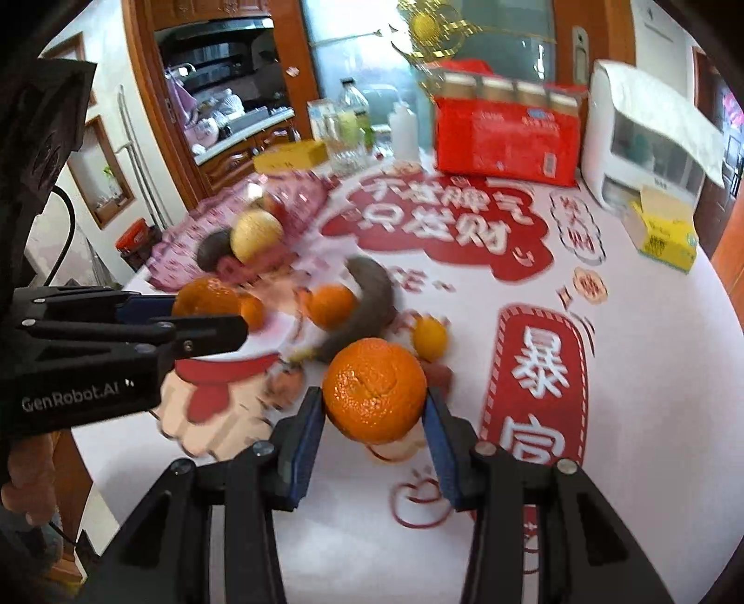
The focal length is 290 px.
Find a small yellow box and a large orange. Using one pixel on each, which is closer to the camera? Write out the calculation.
Small yellow box: pixel (306, 154), depth ≈ 55.3 cm
Large orange: pixel (373, 382), depth ≈ 10.3 cm
Compare the depths: 10.3 < 55.3
Closer: large orange
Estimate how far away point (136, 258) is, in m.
1.014
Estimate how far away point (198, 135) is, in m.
1.016
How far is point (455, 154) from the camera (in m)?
0.435
